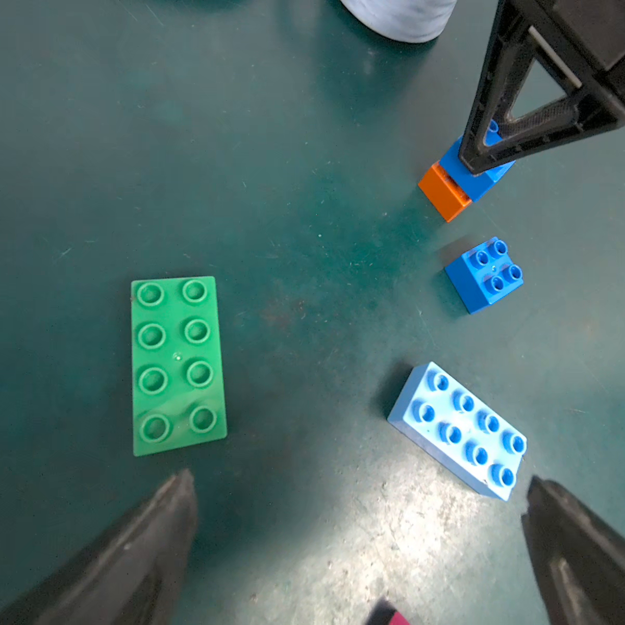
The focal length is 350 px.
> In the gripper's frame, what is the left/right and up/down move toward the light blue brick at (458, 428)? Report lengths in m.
right 0.045 metres, then down 0.034 metres
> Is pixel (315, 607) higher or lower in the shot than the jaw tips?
lower
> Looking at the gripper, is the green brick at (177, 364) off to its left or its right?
left
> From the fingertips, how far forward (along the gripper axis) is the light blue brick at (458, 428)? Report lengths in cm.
5.9 centimetres
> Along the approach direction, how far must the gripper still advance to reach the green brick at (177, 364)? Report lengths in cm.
5.2 centimetres
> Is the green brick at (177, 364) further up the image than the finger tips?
yes
